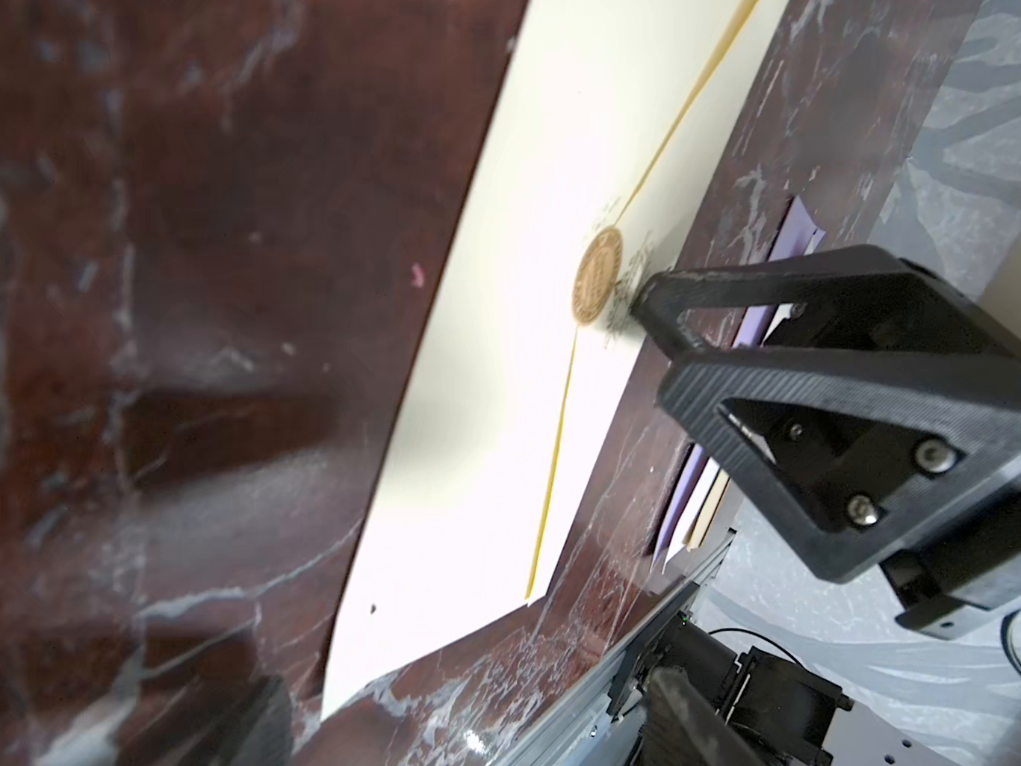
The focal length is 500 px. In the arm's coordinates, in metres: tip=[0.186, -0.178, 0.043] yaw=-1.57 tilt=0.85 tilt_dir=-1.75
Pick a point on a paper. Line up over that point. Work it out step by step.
Paper: pixel (612, 122)
Where the gripper would land: (359, 595)
Gap right in the picture ≈ 0.083 m
Gap up in the picture ≈ 0.082 m
Picture right, in the arm's axes = (cos(yaw), sin(yaw)) = (cos(-1.57), sin(-1.57)) = (0.001, -1.000)
Picture up, in the arm's axes = (-sin(yaw), cos(yaw)) = (1.000, 0.001)
Move = gap right * picture right + gap up * picture up = 0.083 * (0.001, -1.000) + 0.082 * (1.000, 0.001) = (0.082, -0.083) m
New position = tip + move = (0.186, -0.178) + (0.082, -0.083) = (0.268, -0.261) m
Length of the move = sqrt(0.082^2 + (-0.083)^2) = 0.117 m
Lined up to begin with (within 0.02 m)? 0.117 >= 0.02, so no
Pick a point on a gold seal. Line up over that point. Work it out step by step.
Gold seal: pixel (597, 272)
Where the gripper would land: (359, 595)
Gap right in the picture ≈ 0.086 m
Gap up in the picture ≈ 0.048 m
Picture right, in the arm's axes = (cos(yaw), sin(yaw)) = (cos(-1.57), sin(-1.57)) = (0.001, -1.000)
Picture up, in the arm's axes = (-sin(yaw), cos(yaw)) = (1.000, 0.001)
Move = gap right * picture right + gap up * picture up = 0.086 * (0.001, -1.000) + 0.048 * (1.000, 0.001) = (0.048, -0.086) m
New position = tip + move = (0.186, -0.178) + (0.048, -0.086) = (0.234, -0.264) m
Length of the move = sqrt(0.048^2 + (-0.086)^2) = 0.098 m
Lined up to begin with (within 0.02 m)? 0.098 >= 0.02, so no
